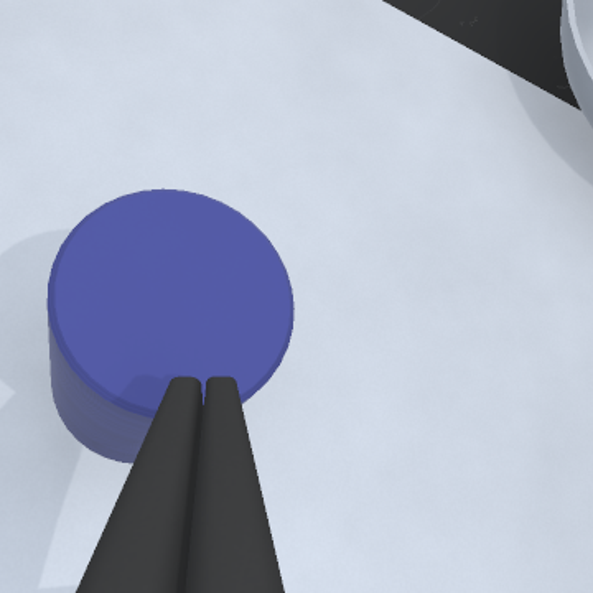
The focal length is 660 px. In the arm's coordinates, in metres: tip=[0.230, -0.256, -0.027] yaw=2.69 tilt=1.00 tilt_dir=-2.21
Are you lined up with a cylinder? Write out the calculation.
Cylinder: at (160, 312)
Spot straight below the gripper: (193, 416)
Gap right in the image ≈ -0.007 m
Gap up in the image ≈ 0.019 m
Image right, in the arm's axes = (cos(yaw), sin(yaw)) = (cos(2.69), sin(2.69)) = (-0.900, 0.436)
Image up, in the arm's axes = (-sin(yaw), cos(yaw)) = (-0.436, -0.900)
Move = gap right × image right + gap up × image up = -0.007 × (-0.900, 0.436) + 0.019 × (-0.436, -0.900) = (-0.002, -0.020) m
Target = tip + move = (0.230, -0.256) + (-0.002, -0.020) = (0.228, -0.276) m
Distance to move = √((-0.002)² + (-0.020)²) = 0.02010 m
Lined up (within 0.02 m)? 0.02010 ≥ 0.02, so no
